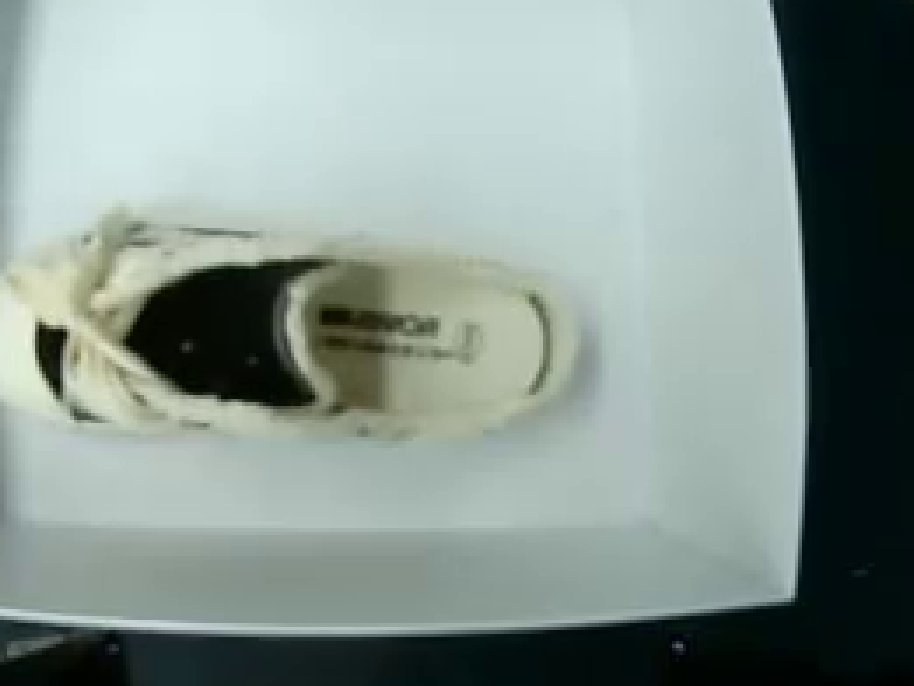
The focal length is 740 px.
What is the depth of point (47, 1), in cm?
34.1
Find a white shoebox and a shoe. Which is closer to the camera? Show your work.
White shoebox: at (453, 15), depth ~ 34.3 cm
Shoe: at (141, 323), depth ~ 28.0 cm
Depths: 28.0 < 34.3
Closer to the camera: shoe
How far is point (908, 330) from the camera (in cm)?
34.9
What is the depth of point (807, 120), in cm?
34.7
